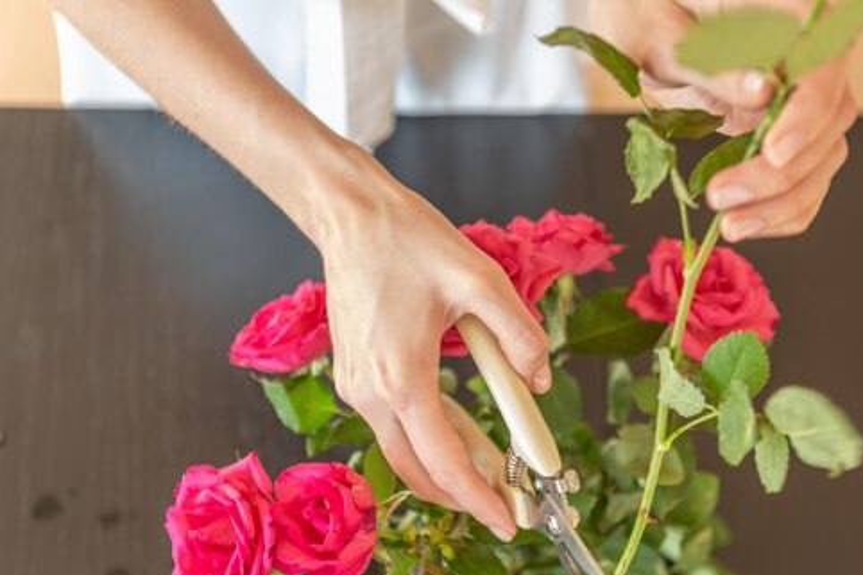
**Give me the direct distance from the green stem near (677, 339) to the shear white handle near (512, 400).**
Around 9.3 centimeters

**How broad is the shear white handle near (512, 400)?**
Around 1.7 centimeters

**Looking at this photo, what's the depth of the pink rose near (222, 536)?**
Around 86.2 centimeters

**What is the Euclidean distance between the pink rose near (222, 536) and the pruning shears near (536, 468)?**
Around 15.3 centimeters

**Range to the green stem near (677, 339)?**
Around 89.4 centimeters

